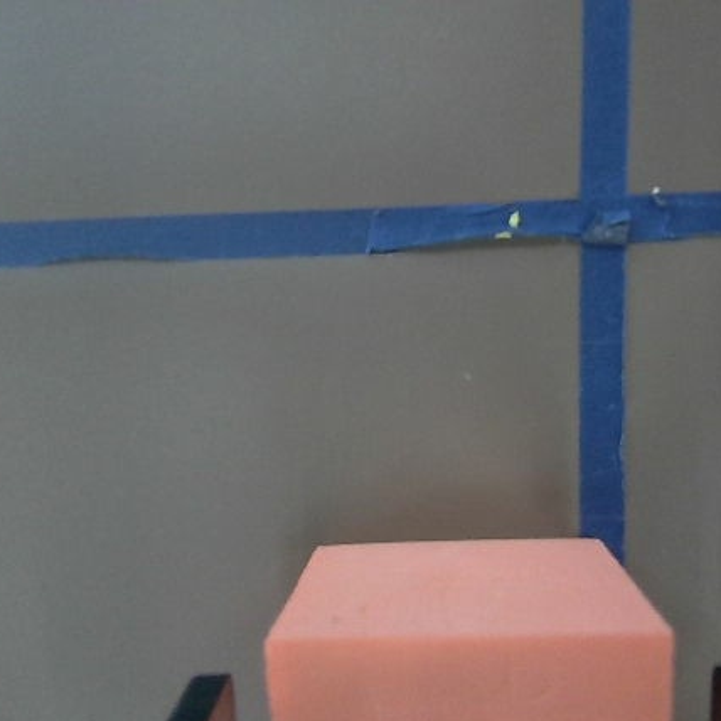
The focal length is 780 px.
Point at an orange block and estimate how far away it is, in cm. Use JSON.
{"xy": [491, 672], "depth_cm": 11.3}
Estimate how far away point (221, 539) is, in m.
0.18
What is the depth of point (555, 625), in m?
0.12
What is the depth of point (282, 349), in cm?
17.3
